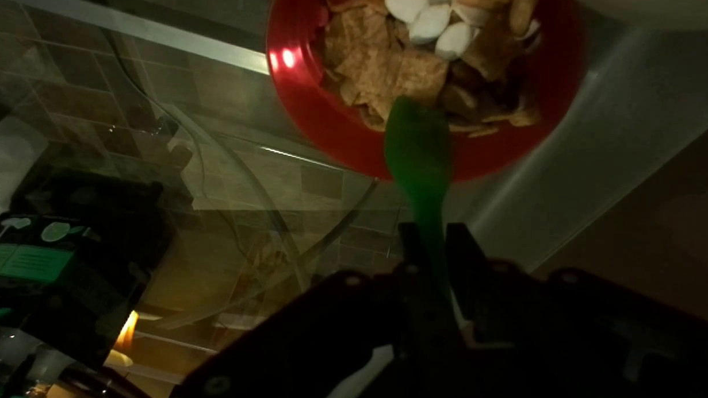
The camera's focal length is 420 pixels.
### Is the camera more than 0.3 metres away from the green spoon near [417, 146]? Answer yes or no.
No

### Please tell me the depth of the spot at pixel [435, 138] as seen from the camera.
About 0.17 metres

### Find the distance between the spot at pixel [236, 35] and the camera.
About 0.25 metres

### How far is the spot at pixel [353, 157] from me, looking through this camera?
About 0.21 metres

